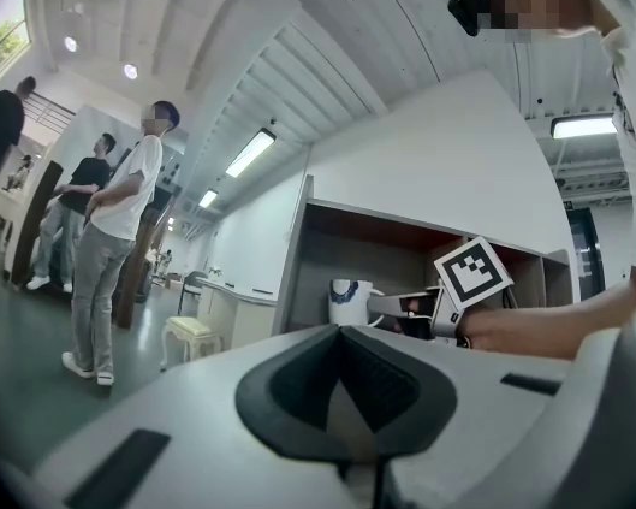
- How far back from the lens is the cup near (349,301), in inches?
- Roughly 11.0 inches from the viewpoint.
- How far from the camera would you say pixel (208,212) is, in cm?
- Estimated at 414.3 centimeters.
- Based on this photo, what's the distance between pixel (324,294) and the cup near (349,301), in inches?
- Around 4.5 inches, point to point.
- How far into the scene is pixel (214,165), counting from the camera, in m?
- That's 2.917 meters.
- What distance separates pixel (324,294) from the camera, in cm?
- 38.7 centimeters or so.
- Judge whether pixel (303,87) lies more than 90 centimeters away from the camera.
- yes
